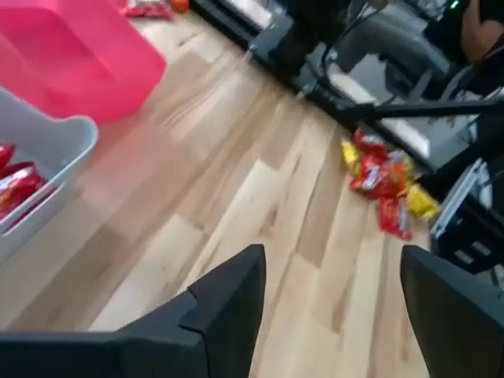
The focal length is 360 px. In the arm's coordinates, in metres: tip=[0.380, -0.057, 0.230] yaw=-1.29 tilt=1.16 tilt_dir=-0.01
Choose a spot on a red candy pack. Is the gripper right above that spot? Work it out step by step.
Red candy pack: at (14, 182)
Spot straight below the gripper: below the picture
Gap right in the picture ≈ -0.139 m
Gap up in the picture ≈ 0.123 m
Picture right, in the arm's axes = (cos(yaw), sin(yaw)) = (cos(-1.29), sin(-1.29)) = (0.277, -0.961)
Picture up, in the arm's axes = (-sin(yaw), cos(yaw)) = (0.961, 0.277)
Move = gap right * picture right + gap up * picture up = -0.139 * (0.277, -0.961) + 0.123 * (0.961, 0.277) = (0.080, 0.168) m
New position = tip + move = (0.380, -0.057) + (0.080, 0.168) = (0.460, 0.111) m
Length of the move = sqrt(0.080^2 + 0.168^2) = 0.186 m
Lined up (within 0.02 m)? 0.186 >= 0.02, so no
